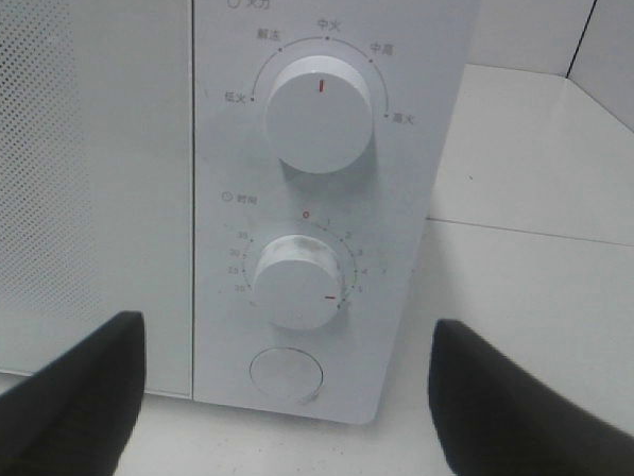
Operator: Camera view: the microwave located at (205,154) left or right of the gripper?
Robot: left
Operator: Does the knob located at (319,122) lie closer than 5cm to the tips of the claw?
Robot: no
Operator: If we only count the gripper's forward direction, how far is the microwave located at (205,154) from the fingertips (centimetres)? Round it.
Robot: around 10cm
